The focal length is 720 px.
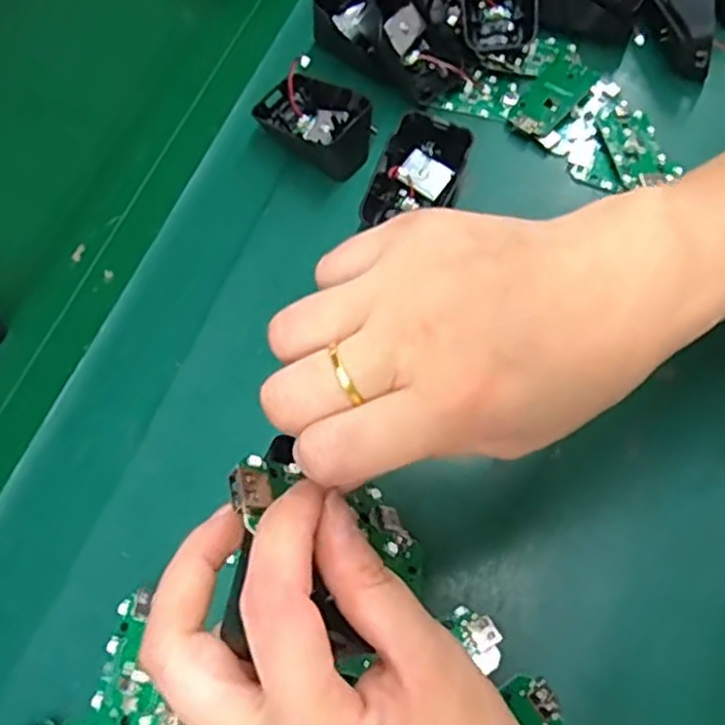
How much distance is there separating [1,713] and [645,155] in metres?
0.431

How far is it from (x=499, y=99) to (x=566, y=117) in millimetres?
43

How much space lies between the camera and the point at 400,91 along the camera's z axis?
1.407 feet

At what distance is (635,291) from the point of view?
206mm

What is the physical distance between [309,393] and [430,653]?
0.257 ft

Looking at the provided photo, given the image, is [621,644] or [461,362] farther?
[621,644]

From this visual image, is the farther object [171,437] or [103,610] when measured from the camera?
[171,437]

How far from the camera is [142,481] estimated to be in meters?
0.365

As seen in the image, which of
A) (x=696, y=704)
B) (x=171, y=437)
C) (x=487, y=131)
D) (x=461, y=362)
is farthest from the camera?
(x=487, y=131)

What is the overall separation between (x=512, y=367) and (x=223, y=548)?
0.103 metres

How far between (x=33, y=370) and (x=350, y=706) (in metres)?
0.300

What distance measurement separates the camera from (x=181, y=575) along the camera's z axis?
0.211 meters

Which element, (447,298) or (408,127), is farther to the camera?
(408,127)

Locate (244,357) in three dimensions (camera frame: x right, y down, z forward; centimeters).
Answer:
(-6.4, -0.3, 39.1)

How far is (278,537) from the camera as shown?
19.5cm

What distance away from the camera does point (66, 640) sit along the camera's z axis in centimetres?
33.4

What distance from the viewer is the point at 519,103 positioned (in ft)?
1.413

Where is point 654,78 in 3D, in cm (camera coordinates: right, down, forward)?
(18.2, -17.7, 43.8)

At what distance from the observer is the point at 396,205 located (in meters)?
0.399

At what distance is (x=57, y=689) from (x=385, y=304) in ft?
0.808

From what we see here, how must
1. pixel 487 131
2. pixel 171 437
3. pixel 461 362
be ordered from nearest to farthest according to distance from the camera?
pixel 461 362, pixel 171 437, pixel 487 131

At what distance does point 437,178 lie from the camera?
0.394 metres

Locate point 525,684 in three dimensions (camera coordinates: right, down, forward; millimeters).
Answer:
(69, 136, 312)
